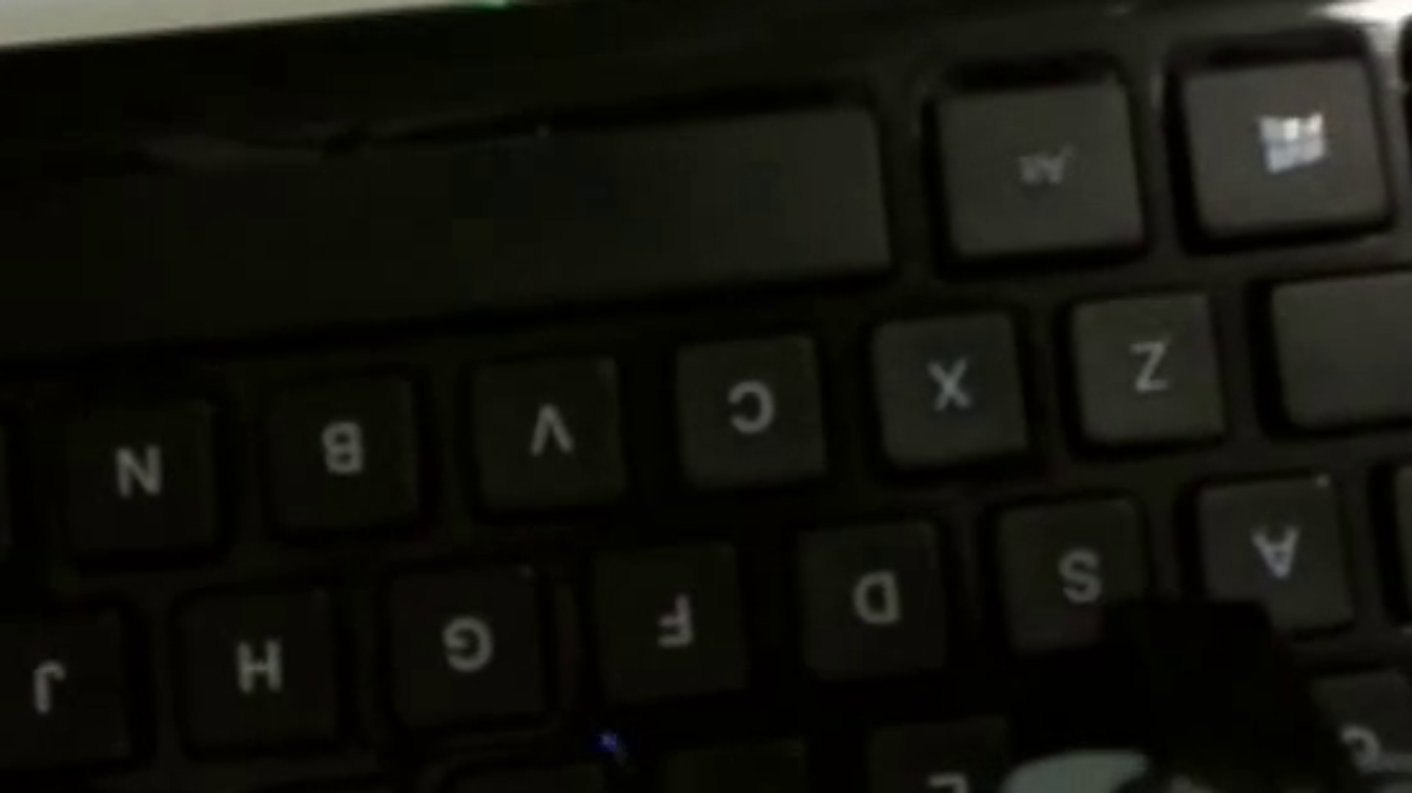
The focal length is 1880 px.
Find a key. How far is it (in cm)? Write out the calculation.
Position in the image: (1272, 550)
Endpoints: (1202, 564), (1347, 548)
Size in pixels = sqrt((1347 - 1202)**2 + (564 - 548)**2) = 146 px
Actual size ~ 1.4 cm
Distance = focal length * actual size / size in pixels = 1880 * 1.4 / 146 = 18.0 cm
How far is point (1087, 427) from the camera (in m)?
0.176
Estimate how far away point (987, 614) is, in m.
0.176
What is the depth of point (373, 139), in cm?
18.1
